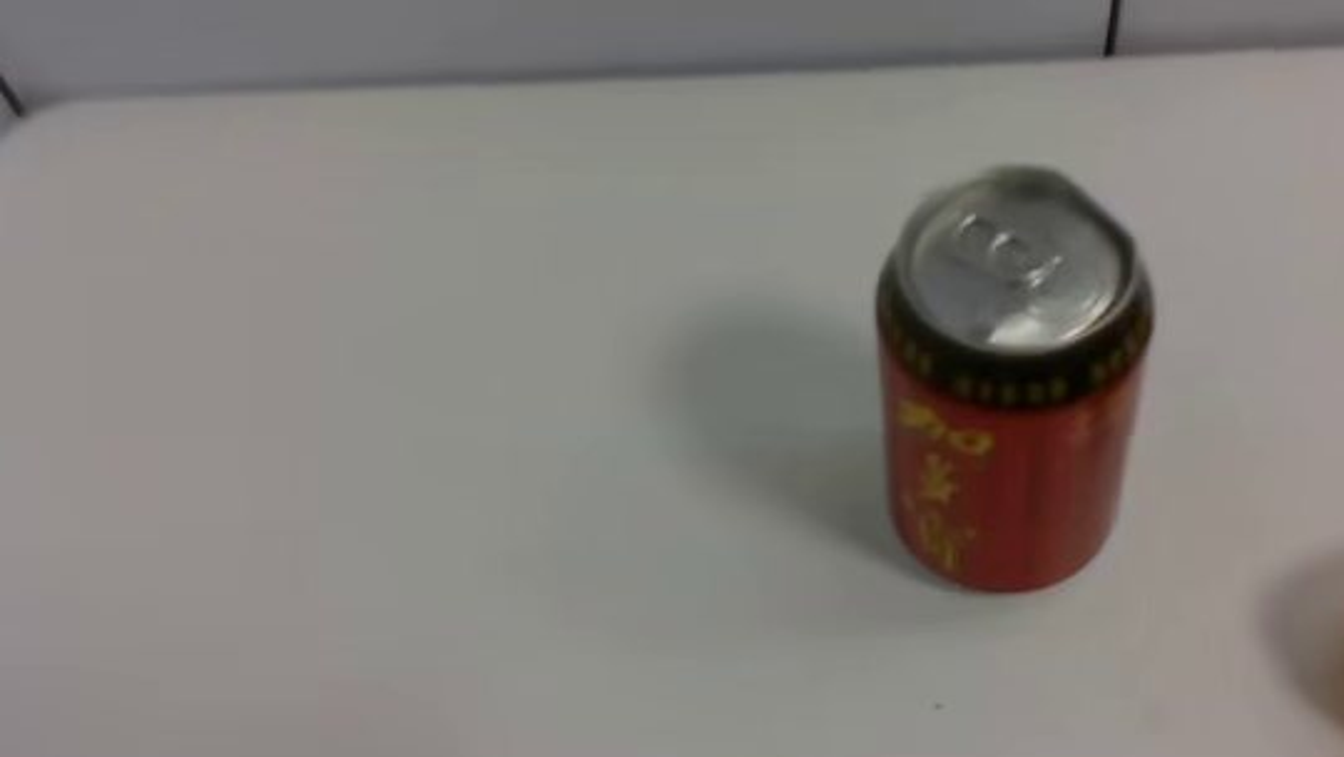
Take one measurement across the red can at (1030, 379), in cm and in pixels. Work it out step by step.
Physical span ≈ 5.8 cm
Edges: (884, 379), (1138, 379)
Span in the image = 1138 - 884 = 254 px
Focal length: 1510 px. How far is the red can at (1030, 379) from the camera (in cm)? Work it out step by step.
Distance = focal length * physical span / span in the image = 1510 * 5.8 / 254 = 34.5 cm
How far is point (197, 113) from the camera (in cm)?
57.4
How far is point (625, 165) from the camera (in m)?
0.540
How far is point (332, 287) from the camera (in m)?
0.509
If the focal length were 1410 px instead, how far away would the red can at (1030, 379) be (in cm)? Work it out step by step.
Distance = focal length * physical span / span in the image = 1410 * 5.8 / 254 = 32.2 cm
